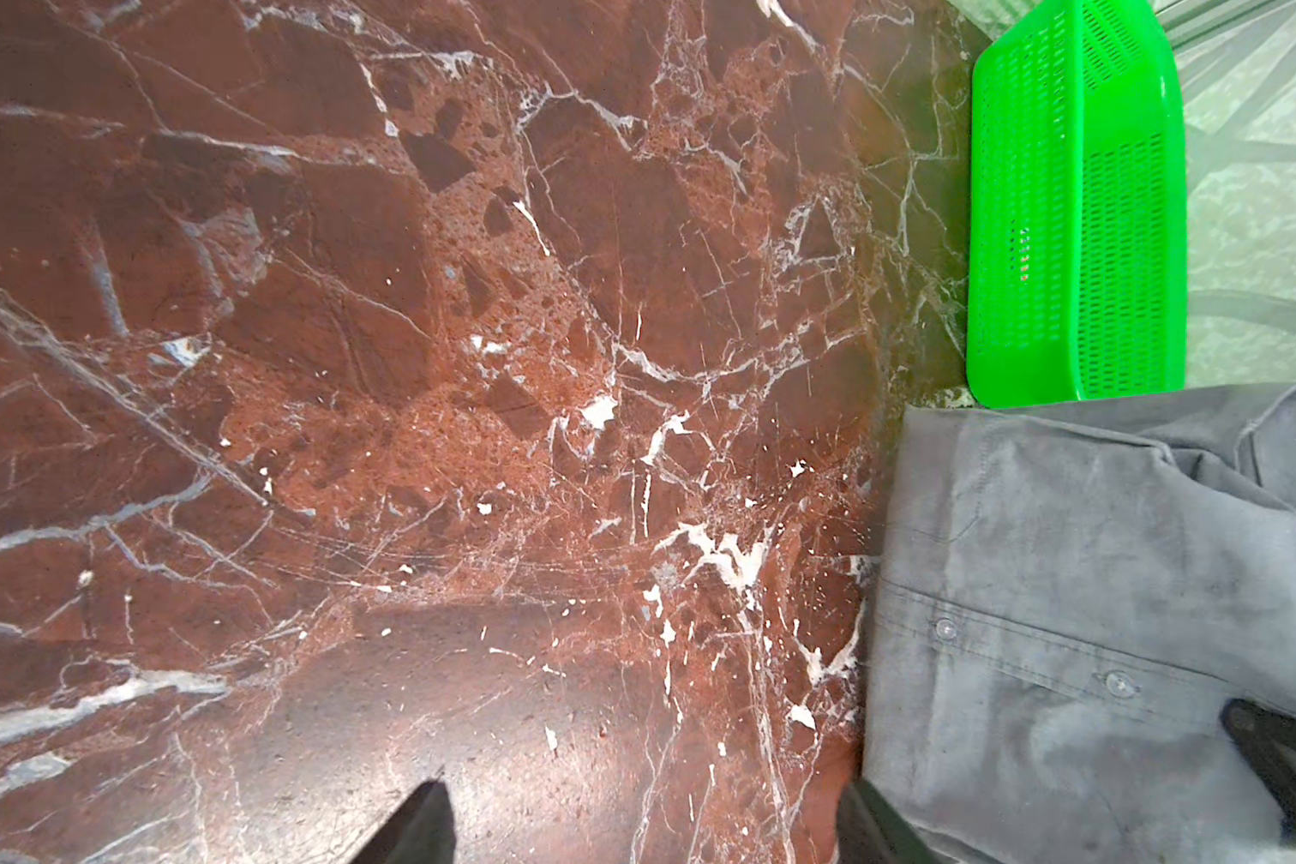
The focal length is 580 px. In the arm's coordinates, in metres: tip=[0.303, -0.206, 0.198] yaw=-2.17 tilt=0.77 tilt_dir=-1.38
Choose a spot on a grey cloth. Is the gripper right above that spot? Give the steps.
Grey cloth: at (1120, 578)
Where the gripper would land: (389, 632)
Offset right in the image ≈ 0.336 m
Offset up in the image ≈ 0.015 m
Image right, in the arm's axes = (cos(yaw), sin(yaw)) = (cos(-2.17), sin(-2.17)) = (-0.564, -0.826)
Image up, in the arm's axes = (-sin(yaw), cos(yaw)) = (0.826, -0.564)
Move = offset right · image right + offset up · image up = 0.336 · (-0.564, -0.826) + 0.015 · (0.826, -0.564) = (-0.177, -0.286) m
New position = tip + move = (0.303, -0.206) + (-0.177, -0.286) = (0.126, -0.492) m
Length of the move = √((-0.177)² + (-0.286)²) = 0.336 m
Lined up (within 0.02 m)? 0.336 ≥ 0.02, so no
